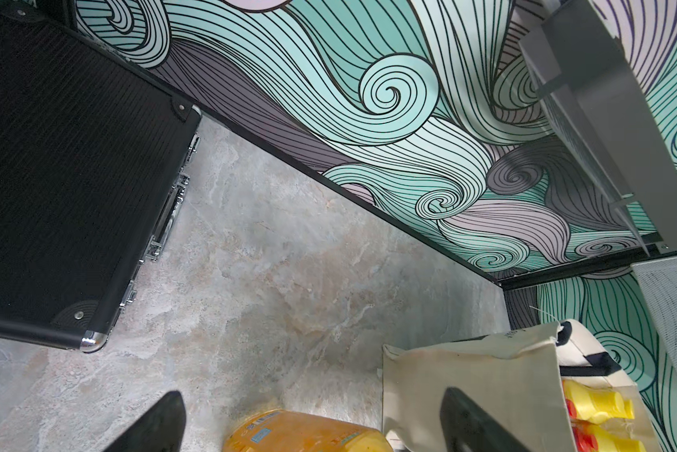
forward distance from fingertips along the gripper's axis to the black hard case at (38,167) (metres): 0.19
horizontal and vertical gripper correction for the black hard case (metres; use signs: + is left and up): (0.25, 0.04)
